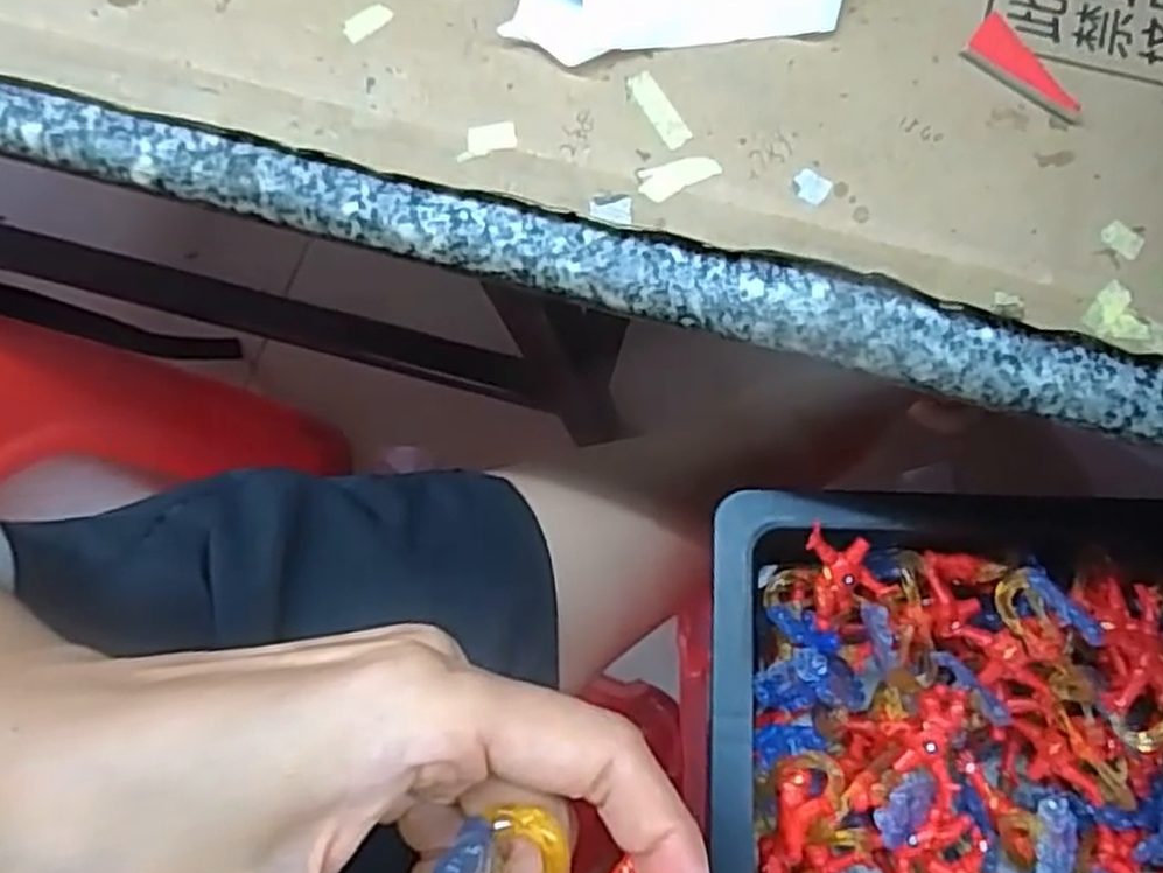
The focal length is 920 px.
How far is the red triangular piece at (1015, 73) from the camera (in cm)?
26.8
